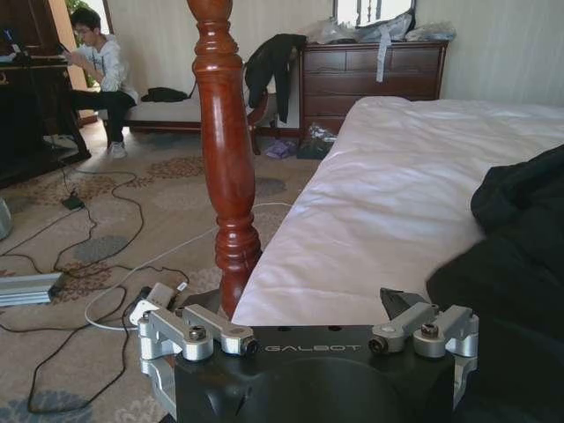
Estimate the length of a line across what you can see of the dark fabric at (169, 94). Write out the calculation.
Physical span ≈ 43.9 cm
Edge pixels: (145, 94), (187, 94)
Span in pixels = 187 − 145 = 42 px
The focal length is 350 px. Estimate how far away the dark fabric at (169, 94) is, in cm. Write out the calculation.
Distance = focal length × physical span / span in pixels = 350 × 43.9 / 42 = 365.8 cm
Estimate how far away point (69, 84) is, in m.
2.93
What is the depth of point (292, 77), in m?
3.23
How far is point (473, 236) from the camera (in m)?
0.45
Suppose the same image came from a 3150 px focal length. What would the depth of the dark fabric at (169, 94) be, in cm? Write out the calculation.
Distance = focal length × physical span / span in pixels = 3150 × 43.9 / 42 = 3292.5 cm
